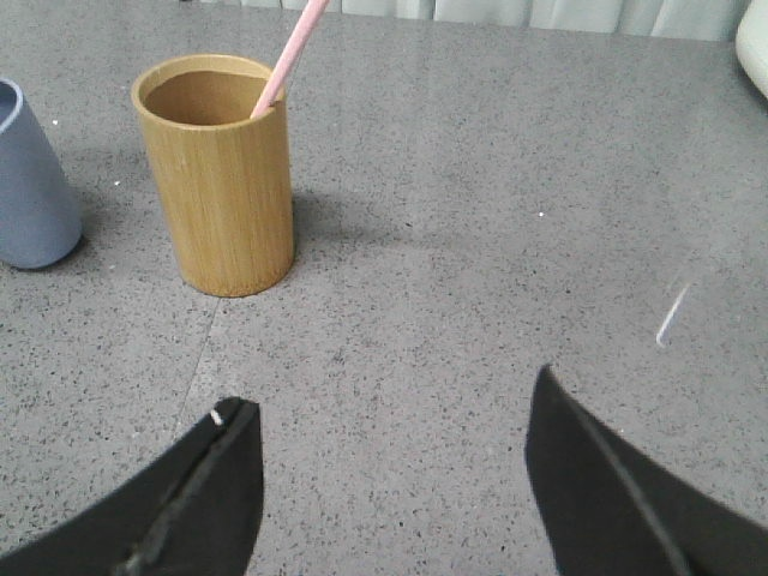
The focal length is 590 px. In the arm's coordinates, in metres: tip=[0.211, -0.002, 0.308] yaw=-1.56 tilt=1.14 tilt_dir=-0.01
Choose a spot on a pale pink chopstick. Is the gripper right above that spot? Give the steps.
Pale pink chopstick: at (288, 55)
Where the gripper would land: below the image
Error right in the image ≈ -0.047 m
Error up in the image ≈ 0.226 m
Image right, in the arm's axes = (cos(yaw), sin(yaw)) = (cos(-1.56), sin(-1.56)) = (0.011, -1.000)
Image up, in the arm's axes = (-sin(yaw), cos(yaw)) = (1.000, 0.011)
Move = error right × image right + error up × image up = -0.047 × (0.011, -1.000) + 0.226 × (1.000, 0.011) = (0.225, 0.049) m
New position = tip + move = (0.211, -0.002) + (0.225, 0.049) = (0.436, 0.047) m
Length of the move = √(0.225² + 0.049²) = 0.230 m
Lined up (within 0.02 m)? 0.230 ≥ 0.02, so no
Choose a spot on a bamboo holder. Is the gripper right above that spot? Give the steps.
Bamboo holder: at (222, 181)
Where the gripper would land: below the image
Error right in the image ≈ -0.088 m
Error up in the image ≈ 0.207 m
Image right, in the arm's axes = (cos(yaw), sin(yaw)) = (cos(-1.56), sin(-1.56)) = (0.011, -1.000)
Image up, in the arm's axes = (-sin(yaw), cos(yaw)) = (1.000, 0.011)
Move = error right × image right + error up × image up = -0.088 × (0.011, -1.000) + 0.207 × (1.000, 0.011) = (0.206, 0.090) m
New position = tip + move = (0.211, -0.002) + (0.206, 0.090) = (0.417, 0.088) m
Length of the move = √(0.206² + 0.090²) = 0.225 m
Lined up (within 0.02 m)? 0.225 ≥ 0.02, so no
